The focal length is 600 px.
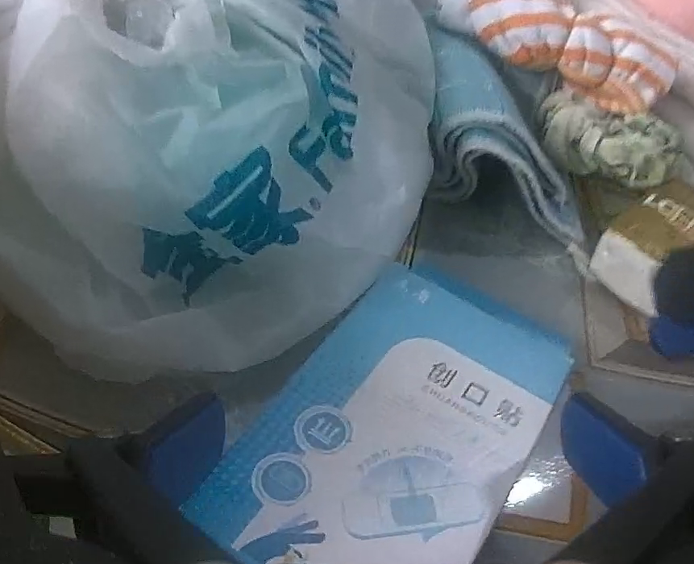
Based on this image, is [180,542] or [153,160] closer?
[180,542]

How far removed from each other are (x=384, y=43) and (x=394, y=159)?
0.063 meters

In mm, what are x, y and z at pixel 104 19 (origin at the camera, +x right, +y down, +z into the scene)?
(-73, -76, 155)

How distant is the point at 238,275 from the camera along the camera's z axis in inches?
6.94

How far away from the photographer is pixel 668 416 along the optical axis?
0.200m

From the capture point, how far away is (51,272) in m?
0.157

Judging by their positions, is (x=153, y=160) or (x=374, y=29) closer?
(x=153, y=160)

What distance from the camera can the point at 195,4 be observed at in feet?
0.545

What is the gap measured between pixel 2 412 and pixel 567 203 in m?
0.250

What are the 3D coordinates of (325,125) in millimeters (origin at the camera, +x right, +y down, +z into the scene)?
(-7, -47, 178)

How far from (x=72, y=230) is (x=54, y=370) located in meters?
0.057

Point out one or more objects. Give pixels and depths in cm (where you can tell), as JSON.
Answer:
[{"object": "flat blue box", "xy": [388, 437]}, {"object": "tied bag", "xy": [170, 147], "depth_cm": 15.7}, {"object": "floor tile", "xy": [549, 486], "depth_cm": 17.8}, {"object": "folded blue towel", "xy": [492, 139], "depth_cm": 22.9}]

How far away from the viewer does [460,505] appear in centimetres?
15.5

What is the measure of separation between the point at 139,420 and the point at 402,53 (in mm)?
171

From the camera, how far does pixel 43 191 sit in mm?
153

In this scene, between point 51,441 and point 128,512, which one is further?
point 51,441

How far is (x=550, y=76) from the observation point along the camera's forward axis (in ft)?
0.997

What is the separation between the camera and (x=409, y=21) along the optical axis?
0.814ft
